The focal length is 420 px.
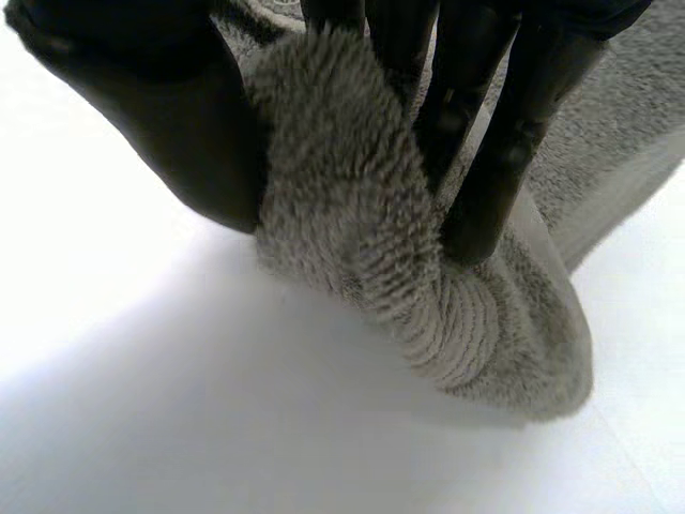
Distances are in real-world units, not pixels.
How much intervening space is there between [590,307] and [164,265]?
19.8 cm

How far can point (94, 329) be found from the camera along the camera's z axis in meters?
0.162

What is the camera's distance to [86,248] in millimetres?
173

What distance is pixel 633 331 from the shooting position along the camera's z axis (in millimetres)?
205

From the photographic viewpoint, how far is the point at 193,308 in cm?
16.9

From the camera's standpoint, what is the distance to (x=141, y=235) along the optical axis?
178mm

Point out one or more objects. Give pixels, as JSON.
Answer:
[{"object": "towel", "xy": [364, 237]}]

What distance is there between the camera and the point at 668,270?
22.3 centimetres

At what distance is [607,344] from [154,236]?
0.212 m

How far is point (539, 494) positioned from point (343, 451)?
0.257 ft

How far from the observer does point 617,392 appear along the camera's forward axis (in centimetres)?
18.8

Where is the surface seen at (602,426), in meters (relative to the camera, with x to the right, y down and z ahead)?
(0.113, 0.074, 0.179)

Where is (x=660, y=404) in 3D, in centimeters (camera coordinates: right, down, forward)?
(14.8, 6.9, 19.1)

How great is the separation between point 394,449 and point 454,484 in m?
0.026

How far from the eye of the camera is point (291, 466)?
6.02 inches
